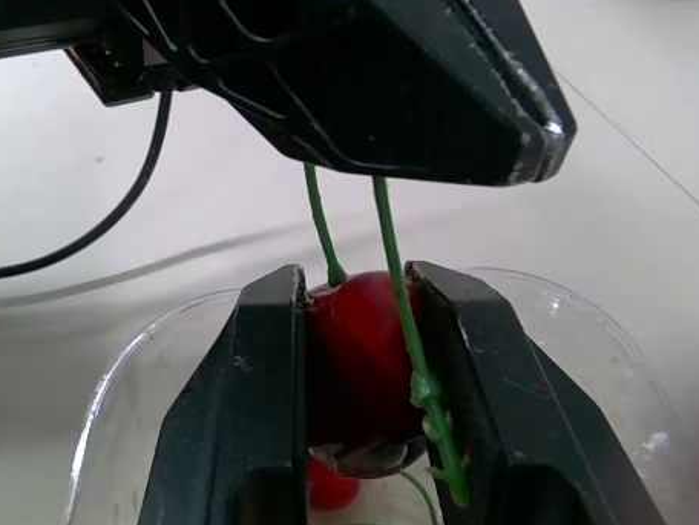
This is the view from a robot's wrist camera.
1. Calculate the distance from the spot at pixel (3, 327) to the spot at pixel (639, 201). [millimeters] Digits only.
316
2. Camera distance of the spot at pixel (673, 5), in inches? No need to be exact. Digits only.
17
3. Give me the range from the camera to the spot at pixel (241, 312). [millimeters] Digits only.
74
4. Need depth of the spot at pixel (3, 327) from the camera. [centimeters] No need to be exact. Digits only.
27
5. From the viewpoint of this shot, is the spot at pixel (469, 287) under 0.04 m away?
no
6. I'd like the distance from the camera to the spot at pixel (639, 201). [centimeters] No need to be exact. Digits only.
31
